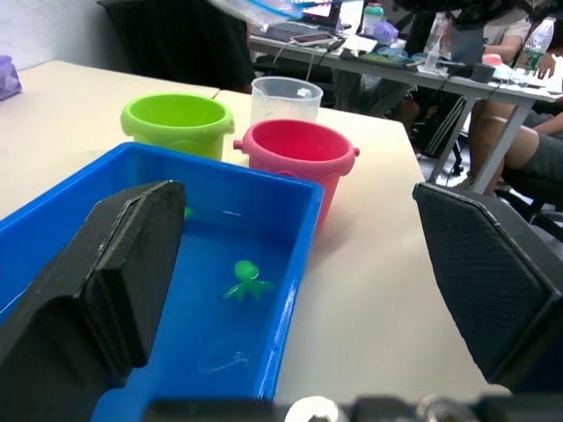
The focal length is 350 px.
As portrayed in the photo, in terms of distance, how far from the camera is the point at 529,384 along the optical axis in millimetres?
62

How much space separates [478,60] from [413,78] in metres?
0.213

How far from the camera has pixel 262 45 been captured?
1.183m

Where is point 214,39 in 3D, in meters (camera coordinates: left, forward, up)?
(0.173, 0.901, 0.454)

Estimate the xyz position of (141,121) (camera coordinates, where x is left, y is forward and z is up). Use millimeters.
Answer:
(131, 323, 84)

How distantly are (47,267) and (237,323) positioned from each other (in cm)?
19.4

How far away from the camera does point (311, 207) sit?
0.262 meters

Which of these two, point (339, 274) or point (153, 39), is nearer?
point (339, 274)

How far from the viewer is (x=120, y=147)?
302mm

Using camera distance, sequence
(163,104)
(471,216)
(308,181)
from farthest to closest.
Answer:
(163,104) → (308,181) → (471,216)

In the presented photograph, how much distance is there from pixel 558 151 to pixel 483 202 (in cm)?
155.4

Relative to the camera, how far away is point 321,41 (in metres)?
1.220

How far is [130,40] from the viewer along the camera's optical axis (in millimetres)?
843

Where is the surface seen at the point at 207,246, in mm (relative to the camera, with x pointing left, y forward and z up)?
(63, 302, -31)

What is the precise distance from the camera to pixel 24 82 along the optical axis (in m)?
0.619

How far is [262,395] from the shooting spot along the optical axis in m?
0.140

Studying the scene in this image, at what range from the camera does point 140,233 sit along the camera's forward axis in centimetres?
6.4

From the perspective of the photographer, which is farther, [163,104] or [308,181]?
[163,104]

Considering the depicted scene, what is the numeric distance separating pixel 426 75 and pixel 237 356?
1123 mm

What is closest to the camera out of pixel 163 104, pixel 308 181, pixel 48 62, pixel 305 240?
pixel 305 240

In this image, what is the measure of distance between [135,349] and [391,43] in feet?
4.963

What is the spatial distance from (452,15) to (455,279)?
322mm

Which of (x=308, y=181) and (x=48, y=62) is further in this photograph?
(x=48, y=62)
